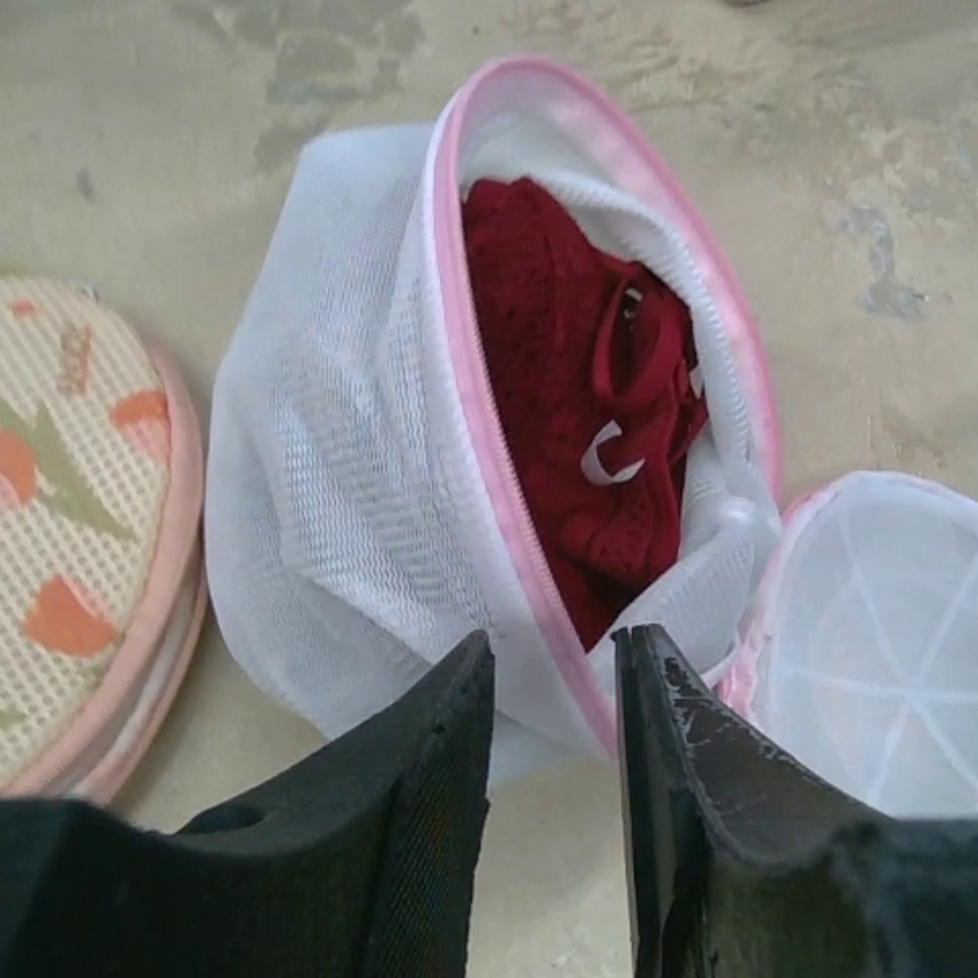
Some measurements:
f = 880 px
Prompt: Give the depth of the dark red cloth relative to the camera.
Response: About 22.3 centimeters

